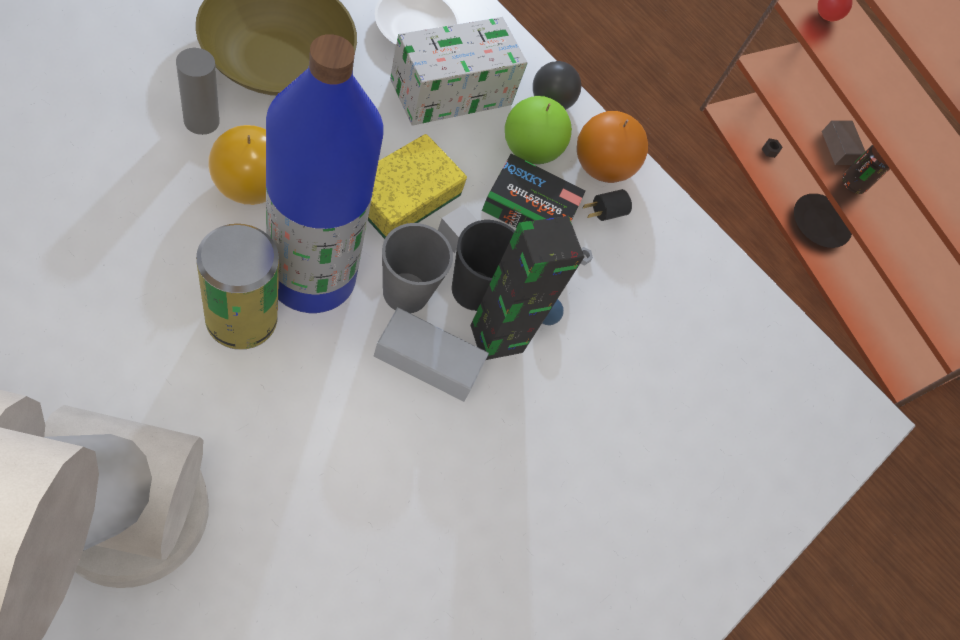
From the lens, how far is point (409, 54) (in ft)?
2.994

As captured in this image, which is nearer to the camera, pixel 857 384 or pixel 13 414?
pixel 13 414

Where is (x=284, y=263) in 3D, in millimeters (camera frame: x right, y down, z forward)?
(-174, -50, 765)

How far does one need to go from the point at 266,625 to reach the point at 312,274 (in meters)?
0.298

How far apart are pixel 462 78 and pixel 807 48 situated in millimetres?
1107

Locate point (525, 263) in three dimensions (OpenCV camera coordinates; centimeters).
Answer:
(3.7, -4.6, 70.0)

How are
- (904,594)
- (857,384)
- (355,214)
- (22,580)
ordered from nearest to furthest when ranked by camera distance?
(22,580) < (355,214) < (857,384) < (904,594)

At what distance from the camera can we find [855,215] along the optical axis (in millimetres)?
1789

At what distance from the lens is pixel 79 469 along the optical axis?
369mm

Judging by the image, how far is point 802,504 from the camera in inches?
33.86

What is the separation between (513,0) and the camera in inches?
82.97

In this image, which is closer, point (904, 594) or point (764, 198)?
point (904, 594)

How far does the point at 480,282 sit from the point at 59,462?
0.501 metres

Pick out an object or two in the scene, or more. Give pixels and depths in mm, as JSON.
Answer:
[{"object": "ball", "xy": [558, 83], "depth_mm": 970}, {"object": "block", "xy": [430, 354], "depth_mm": 806}]

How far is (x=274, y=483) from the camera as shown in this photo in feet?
2.482

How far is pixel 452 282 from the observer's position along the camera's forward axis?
2.849ft

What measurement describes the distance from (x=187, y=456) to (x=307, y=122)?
253mm

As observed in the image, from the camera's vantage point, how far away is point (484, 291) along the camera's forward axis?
2.710 feet
